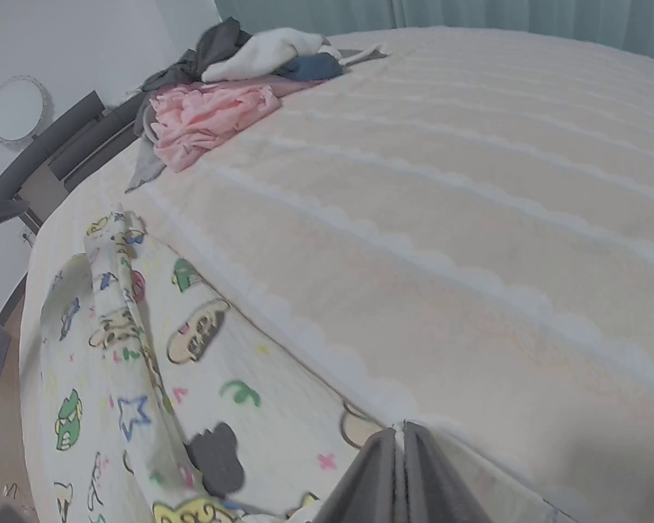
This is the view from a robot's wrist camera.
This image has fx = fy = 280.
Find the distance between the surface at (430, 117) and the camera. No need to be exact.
283 millimetres
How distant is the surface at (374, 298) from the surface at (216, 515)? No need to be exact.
129 millimetres
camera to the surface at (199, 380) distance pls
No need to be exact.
144 millimetres
